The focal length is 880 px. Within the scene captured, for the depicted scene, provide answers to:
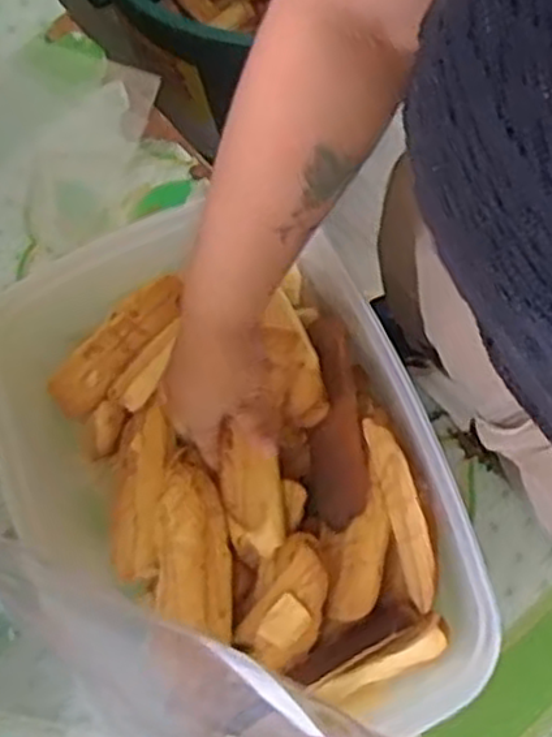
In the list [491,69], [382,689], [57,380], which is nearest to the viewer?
[491,69]

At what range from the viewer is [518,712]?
629 millimetres

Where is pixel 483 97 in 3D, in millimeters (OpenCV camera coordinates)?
(53, -69, 216)

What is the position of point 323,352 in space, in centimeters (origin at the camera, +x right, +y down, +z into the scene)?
(3.3, -1.2, 60.8)

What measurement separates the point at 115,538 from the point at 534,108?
19.83 inches

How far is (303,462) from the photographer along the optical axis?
61.6 centimetres

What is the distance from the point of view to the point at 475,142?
0.733 ft

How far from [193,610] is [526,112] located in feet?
1.434

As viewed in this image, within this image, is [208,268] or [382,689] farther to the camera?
[382,689]

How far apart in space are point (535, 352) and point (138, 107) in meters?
0.510

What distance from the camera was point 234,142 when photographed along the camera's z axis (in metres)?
0.404

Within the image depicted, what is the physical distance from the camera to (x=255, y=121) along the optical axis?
38.6cm

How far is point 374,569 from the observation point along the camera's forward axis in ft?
1.902

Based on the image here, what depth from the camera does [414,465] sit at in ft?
1.868

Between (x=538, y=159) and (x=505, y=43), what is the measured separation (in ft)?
0.099

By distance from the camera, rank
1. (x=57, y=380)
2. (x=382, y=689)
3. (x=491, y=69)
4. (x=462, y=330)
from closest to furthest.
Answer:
(x=491, y=69)
(x=462, y=330)
(x=382, y=689)
(x=57, y=380)

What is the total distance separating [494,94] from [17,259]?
1.724ft

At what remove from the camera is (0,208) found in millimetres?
673

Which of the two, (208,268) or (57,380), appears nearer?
(208,268)

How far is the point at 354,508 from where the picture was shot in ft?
1.948

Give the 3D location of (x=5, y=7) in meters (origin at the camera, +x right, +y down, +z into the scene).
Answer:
(-0.220, -0.293, 0.687)

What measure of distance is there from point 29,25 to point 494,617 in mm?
552

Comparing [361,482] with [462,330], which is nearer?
[462,330]
